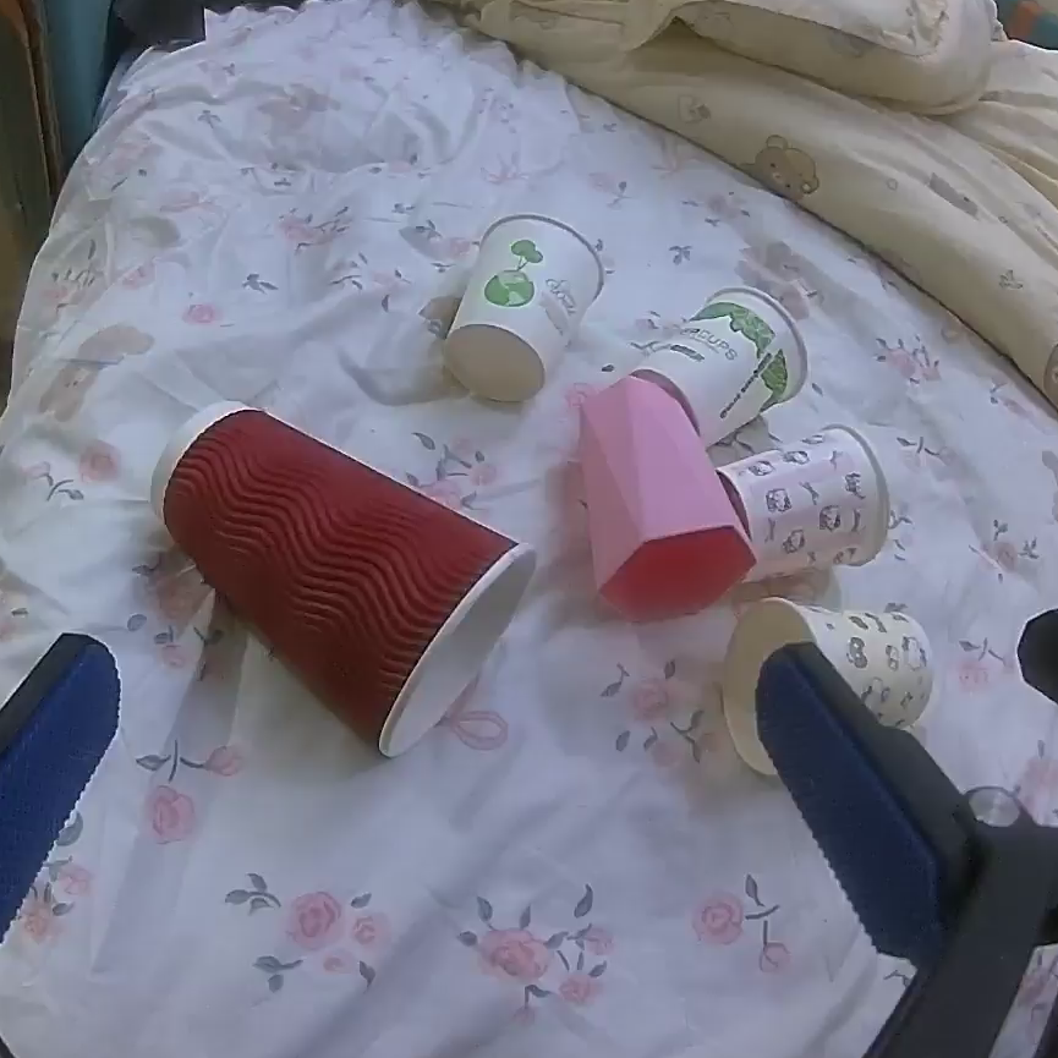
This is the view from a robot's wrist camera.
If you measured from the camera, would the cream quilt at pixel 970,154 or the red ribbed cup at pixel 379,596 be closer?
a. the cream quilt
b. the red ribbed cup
b
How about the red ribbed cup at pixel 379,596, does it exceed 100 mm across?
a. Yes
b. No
b
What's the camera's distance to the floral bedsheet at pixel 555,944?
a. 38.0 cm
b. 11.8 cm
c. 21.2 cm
c
